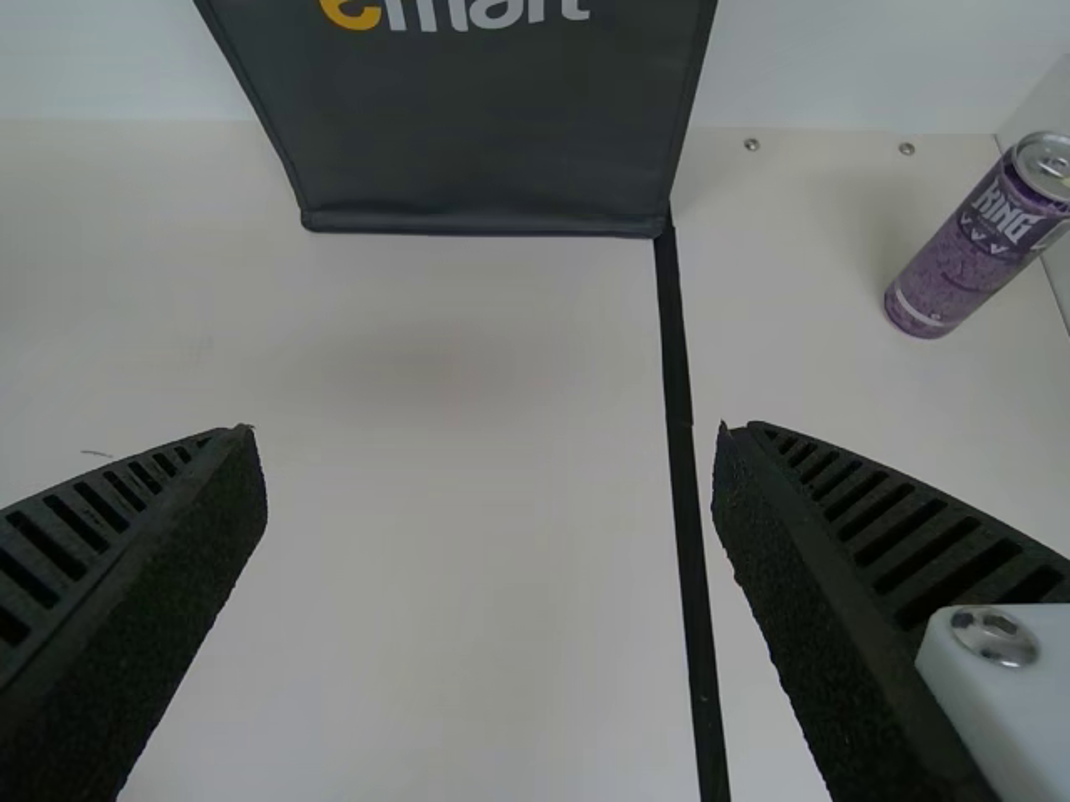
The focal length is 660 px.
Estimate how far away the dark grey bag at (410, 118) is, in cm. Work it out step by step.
Actual span ≈ 29.2 cm
Endpoints: (259, 118), (687, 118)
Span in pixels = 687 − 259 = 428 px
Depth = focal length × actual span / span in pixels = 660 × 29.2 / 428 = 45.0 cm
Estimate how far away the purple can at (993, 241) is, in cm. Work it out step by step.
Actual span ≈ 5.5 cm
Endpoints: (960, 208), (1022, 270)
Span in pixels = √((1022 − 960)² + (270 − 208)²) = 88 px
Depth = focal length × actual span / span in pixels = 660 × 5.5 / 88 = 41.2 cm
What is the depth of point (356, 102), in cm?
43.3
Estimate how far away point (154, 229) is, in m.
0.536
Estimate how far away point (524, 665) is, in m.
0.399
